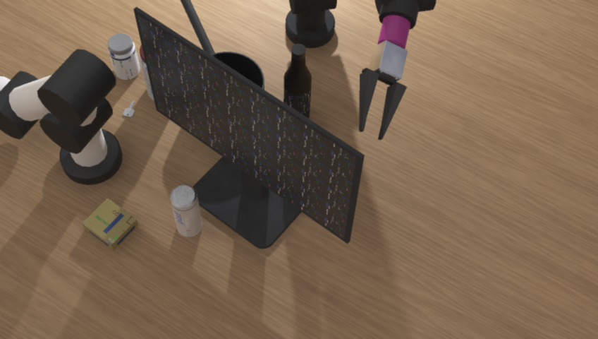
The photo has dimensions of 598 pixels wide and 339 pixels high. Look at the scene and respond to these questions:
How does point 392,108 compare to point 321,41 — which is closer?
point 392,108

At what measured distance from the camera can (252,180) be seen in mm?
1660

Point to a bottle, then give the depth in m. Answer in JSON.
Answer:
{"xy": [297, 82], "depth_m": 1.686}

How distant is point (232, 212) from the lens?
1.68 metres

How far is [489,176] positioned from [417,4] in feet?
1.49

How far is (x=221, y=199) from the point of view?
5.570ft

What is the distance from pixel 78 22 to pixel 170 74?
551 mm

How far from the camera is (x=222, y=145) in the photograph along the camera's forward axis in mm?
1607

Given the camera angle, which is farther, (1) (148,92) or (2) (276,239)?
(1) (148,92)

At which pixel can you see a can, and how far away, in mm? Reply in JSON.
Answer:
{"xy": [186, 210], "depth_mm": 1560}

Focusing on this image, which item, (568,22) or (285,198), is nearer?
(285,198)

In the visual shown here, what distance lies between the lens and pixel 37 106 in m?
1.57

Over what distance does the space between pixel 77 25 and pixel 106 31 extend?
7.5 centimetres

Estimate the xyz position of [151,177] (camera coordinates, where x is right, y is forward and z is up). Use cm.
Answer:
(-32.2, 173.4, -1.8)

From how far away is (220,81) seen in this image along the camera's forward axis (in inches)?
55.67

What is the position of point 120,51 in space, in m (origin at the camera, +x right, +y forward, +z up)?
(-0.400, 1.782, 0.265)

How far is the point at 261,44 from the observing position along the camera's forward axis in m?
1.94

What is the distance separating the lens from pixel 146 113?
1822 millimetres

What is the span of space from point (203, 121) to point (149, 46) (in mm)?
182
